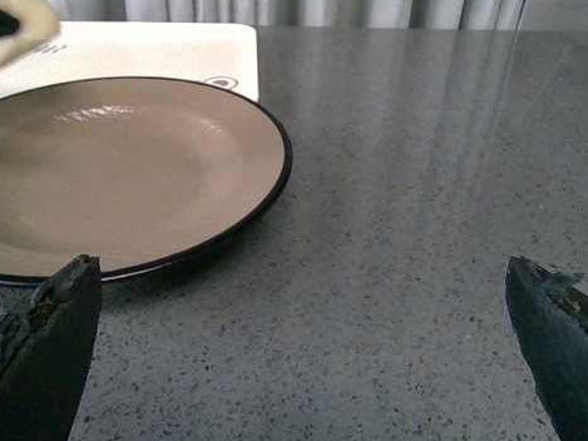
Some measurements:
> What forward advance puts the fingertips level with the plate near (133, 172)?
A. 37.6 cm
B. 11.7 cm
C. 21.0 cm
C
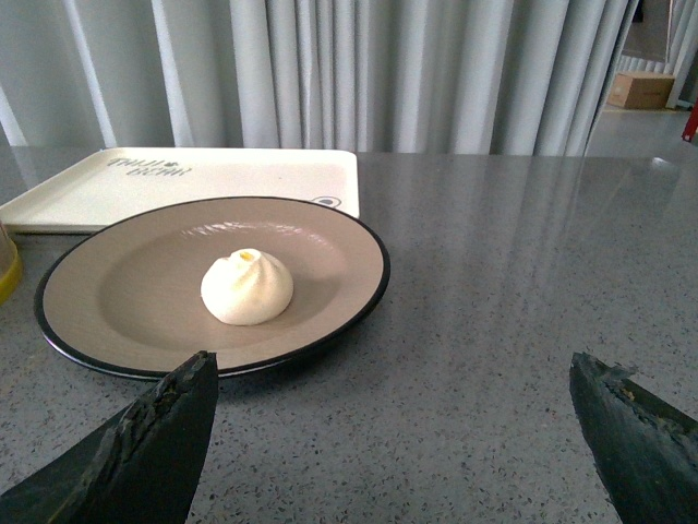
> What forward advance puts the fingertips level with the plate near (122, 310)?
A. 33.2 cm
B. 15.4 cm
B
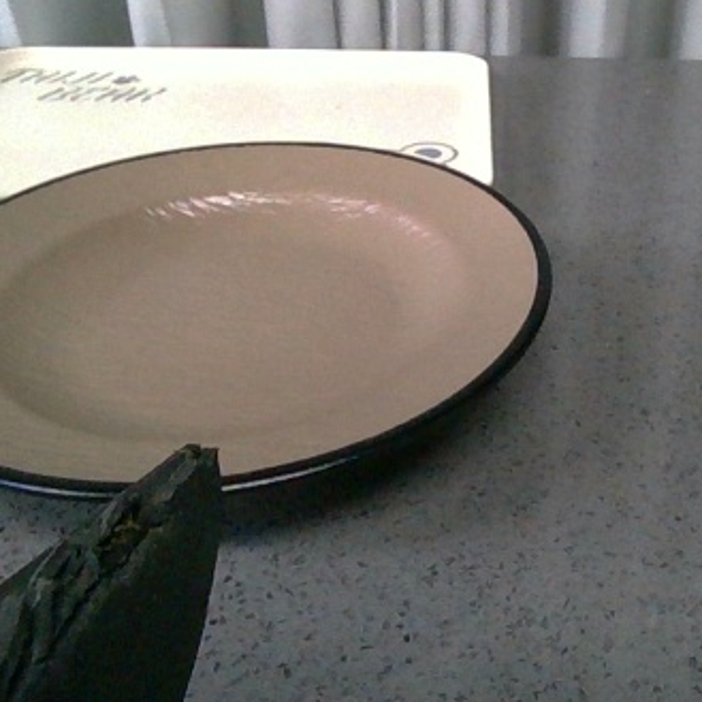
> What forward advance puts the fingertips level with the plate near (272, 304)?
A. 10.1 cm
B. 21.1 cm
B
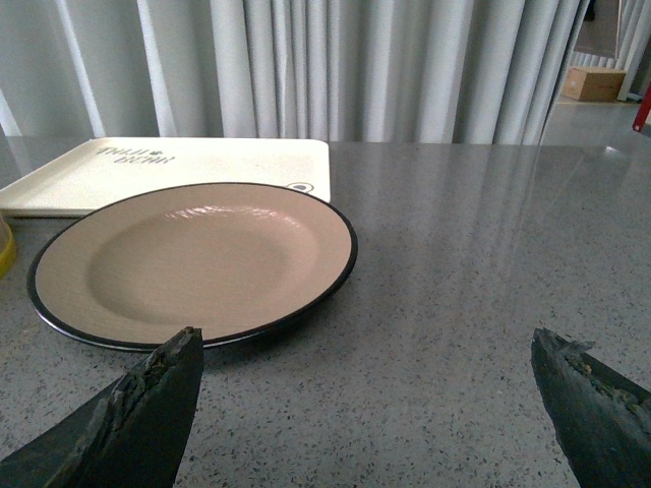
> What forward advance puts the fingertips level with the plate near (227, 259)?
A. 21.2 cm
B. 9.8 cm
A
